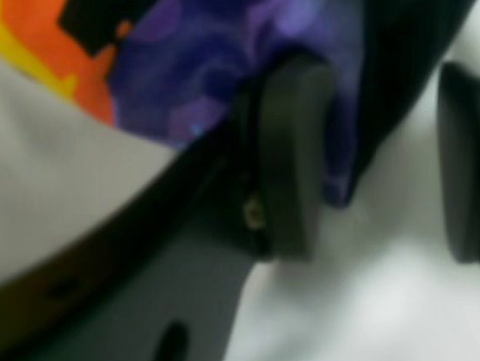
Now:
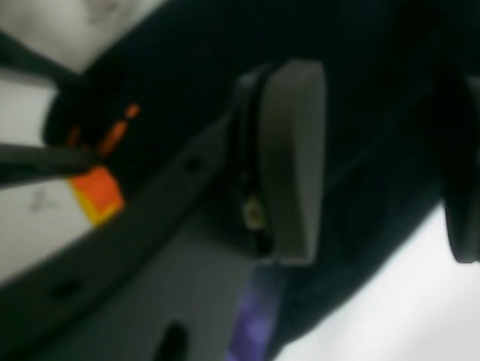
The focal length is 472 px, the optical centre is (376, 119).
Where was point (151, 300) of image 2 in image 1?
on the gripper
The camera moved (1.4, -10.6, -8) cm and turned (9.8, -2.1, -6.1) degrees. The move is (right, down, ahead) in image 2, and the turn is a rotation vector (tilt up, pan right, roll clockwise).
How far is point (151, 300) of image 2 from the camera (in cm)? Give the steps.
Same point in image 1: it moves with the camera, so can't triangulate
Depth by eye ≈ 6.3 cm
